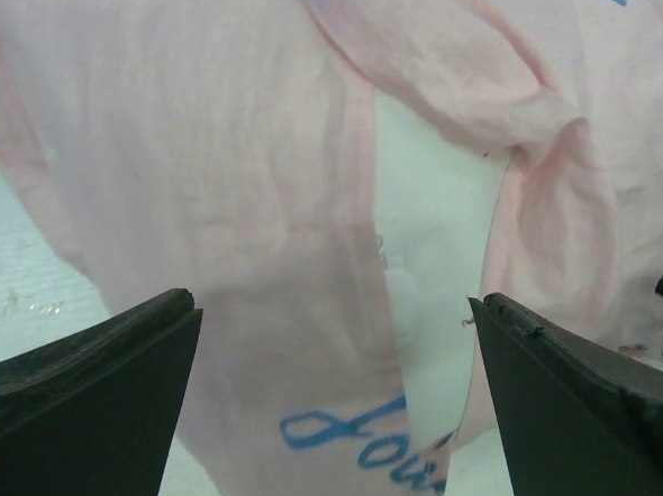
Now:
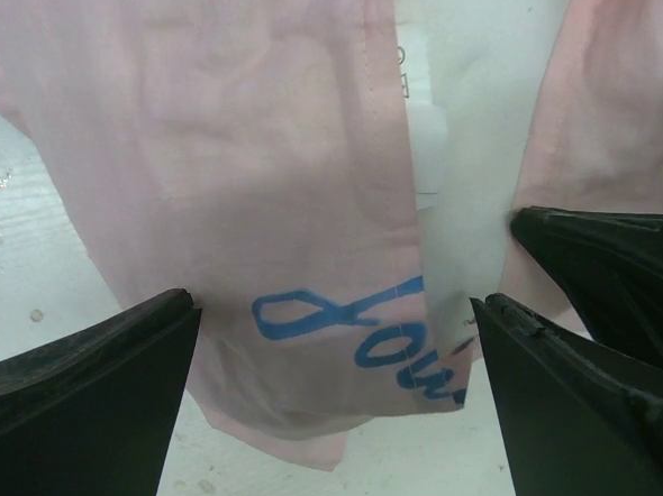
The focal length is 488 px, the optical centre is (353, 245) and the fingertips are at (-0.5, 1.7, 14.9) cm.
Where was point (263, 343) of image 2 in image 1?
[288, 453]
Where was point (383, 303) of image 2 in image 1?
[376, 418]
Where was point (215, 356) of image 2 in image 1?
[250, 464]
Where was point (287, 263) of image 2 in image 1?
[303, 390]
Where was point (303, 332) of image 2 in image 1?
[318, 443]
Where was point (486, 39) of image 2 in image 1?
[441, 218]
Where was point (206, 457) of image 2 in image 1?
out of view
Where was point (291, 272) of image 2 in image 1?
[307, 397]
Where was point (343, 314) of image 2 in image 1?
[347, 428]
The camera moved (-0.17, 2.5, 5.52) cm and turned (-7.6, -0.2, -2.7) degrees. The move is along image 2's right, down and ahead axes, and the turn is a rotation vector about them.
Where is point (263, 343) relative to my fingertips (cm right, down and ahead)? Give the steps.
Same point in image 1: (288, 453)
Lens distortion: small
Corrected for the turn = (288, 453) rotated by (7.6, 0.2, 2.7) degrees = (285, 377)
Shift in y = 377 - 343 = 34 px
Pixels from centre = 377 - 245 = 132 px
Depth = (focal length * move down - pixels from centre * move ahead) / shift = (488 * 2.5 - 132 * 5.52) / 34 = (1220 - 728.64) / 34 = 491.36 / 34 = 14.5 cm
Right of the camera = (x - centre x) * depth / focal length = (263 - 353) * 14.5 / 488 = -2.7 cm
Down from the camera = (y - centre y) * depth / focal length = (343 - 245) * 14.5 / 488 = 2.9 cm
From the fingertips = (right, down, depth) - fingertips = (-2.7, 2.9, 14.5) - (-0.5, 1.7, 14.9) = (-2.2, 1.2, -0.4) cm
Between the fingers? maybe
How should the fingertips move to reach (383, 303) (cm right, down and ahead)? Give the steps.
Same point in image 1: (376, 418)
Lens distortion: small
Corrected for the turn = (376, 418) rotated by (7.6, 0.2, 2.7) degrees = (370, 349)
Shift in y = 349 - 303 = 46 px
Pixels from centre = 349 - 245 = 104 px
Depth = (focal length * move down - pixels from centre * move ahead) / shift = (488 * 2.5 - 104 * 5.52) / 46 = (1220 - 574.08) / 46 = 645.92 / 46 = 14.0 cm
Right of the camera = (x - centre x) * depth / focal length = (383 - 353) * 14.0 / 488 = 0.9 cm
Down from the camera = (y - centre y) * depth / focal length = (303 - 245) * 14.0 / 488 = 1.7 cm
From the fingertips = (right, down, depth) - fingertips = (0.9, 1.7, 14.0) - (-0.5, 1.7, 14.9) = (1.4, 0.0, -0.9) cm
Between the fingers? yes
